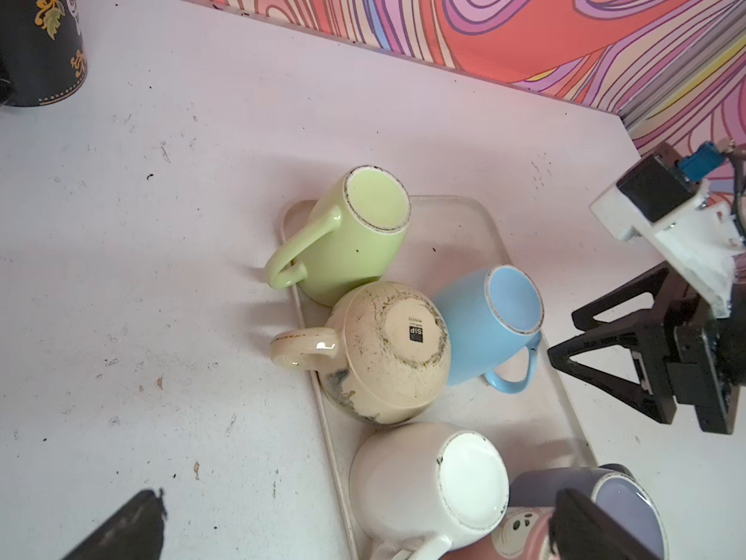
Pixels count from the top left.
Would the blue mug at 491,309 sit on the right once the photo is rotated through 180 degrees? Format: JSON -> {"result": "no"}
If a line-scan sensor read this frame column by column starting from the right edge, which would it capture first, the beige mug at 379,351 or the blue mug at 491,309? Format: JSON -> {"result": "the blue mug"}
